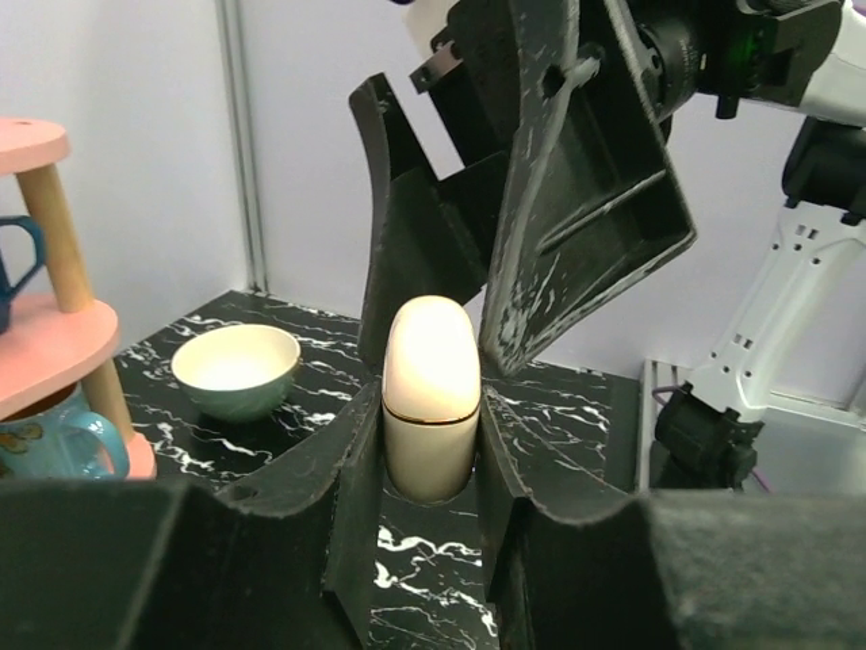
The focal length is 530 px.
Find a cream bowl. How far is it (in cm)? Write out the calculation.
Position in the image: (236, 371)
Endpoints: (173, 373), (294, 373)
Span in pixels = 294 - 173 = 121 px
Actual span ≈ 14.5 cm
Depth = focal length · actual span / span in pixels = 530 · 14.5 / 121 = 63.5 cm
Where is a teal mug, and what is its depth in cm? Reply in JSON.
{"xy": [56, 439], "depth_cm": 45.7}
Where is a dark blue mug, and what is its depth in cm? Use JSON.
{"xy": [10, 290], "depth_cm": 44.7}
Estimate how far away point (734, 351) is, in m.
0.476
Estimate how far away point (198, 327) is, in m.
0.864
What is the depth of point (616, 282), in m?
0.157
